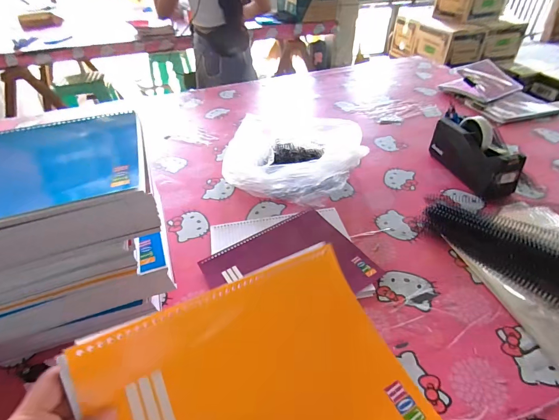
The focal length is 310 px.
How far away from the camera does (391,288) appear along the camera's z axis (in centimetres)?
50.1

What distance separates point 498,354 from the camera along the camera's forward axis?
0.420 metres

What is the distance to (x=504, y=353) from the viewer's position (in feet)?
1.384

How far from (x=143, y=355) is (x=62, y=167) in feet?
1.090

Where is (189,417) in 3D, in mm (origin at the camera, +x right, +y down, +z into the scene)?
(-74, 171, 260)

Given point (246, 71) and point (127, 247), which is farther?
point (246, 71)

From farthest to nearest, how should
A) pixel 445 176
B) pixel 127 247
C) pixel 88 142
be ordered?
pixel 445 176 > pixel 88 142 > pixel 127 247

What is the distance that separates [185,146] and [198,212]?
283 millimetres

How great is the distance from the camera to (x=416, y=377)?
1.319 feet

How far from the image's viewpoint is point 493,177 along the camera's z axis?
0.623m

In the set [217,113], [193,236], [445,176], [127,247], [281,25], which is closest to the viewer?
[127,247]

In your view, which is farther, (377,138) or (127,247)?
(377,138)

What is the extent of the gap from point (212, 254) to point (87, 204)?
25.5 cm

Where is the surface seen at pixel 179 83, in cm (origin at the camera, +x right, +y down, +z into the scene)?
(-84.4, -106.3, 264.9)

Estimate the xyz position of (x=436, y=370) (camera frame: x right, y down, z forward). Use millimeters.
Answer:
(205, 208, 410)

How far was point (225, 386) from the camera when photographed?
0.280m

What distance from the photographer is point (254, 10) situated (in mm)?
1642

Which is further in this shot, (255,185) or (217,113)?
(217,113)

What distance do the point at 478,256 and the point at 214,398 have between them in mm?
485

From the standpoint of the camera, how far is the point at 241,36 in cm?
165.1

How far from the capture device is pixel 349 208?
64.5cm

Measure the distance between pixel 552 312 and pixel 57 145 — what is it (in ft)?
2.452

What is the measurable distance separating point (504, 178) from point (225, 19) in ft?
4.878
